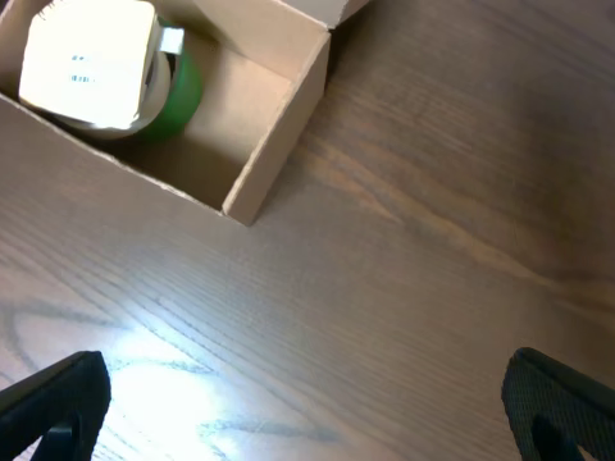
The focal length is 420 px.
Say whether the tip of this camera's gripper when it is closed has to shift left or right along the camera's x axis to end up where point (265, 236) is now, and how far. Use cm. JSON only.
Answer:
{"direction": "left", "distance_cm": 3.4}

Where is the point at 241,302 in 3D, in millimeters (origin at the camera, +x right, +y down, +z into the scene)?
(-55, 60, 345)

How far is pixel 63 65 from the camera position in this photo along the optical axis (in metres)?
0.252

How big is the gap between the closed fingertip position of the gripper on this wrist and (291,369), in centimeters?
25.8

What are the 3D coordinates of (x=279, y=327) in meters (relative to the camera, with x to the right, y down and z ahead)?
(-0.023, 0.080, 0.343)

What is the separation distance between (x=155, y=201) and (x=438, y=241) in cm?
24.1

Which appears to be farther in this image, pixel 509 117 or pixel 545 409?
pixel 509 117

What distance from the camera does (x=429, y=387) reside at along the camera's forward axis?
338 mm

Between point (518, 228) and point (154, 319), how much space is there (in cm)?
31.3

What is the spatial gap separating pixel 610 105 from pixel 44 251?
1.648ft

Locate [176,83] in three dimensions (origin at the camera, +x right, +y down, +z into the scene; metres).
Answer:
(-0.094, -0.105, 0.295)

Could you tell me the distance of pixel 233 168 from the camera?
13.89 inches

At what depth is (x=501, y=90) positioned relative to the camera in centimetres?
36.0

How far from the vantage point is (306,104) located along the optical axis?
1.025ft

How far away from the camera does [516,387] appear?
3.50 inches

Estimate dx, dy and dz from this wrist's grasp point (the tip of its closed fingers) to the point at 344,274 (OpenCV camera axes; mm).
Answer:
(31, 2, 252)

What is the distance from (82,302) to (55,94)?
176 mm

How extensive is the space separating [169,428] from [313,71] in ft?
0.972

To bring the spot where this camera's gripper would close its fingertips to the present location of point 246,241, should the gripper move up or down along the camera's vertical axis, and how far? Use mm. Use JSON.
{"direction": "up", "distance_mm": 25}

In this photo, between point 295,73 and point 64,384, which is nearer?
point 64,384

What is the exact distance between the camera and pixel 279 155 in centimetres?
31.2

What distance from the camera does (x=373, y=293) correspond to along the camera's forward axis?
0.345m

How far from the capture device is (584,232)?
0.349 metres

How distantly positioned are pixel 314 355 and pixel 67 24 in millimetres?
291

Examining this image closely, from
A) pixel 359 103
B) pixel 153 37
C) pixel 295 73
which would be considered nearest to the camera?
pixel 153 37

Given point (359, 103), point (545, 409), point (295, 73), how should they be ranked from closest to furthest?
point (545, 409), point (295, 73), point (359, 103)
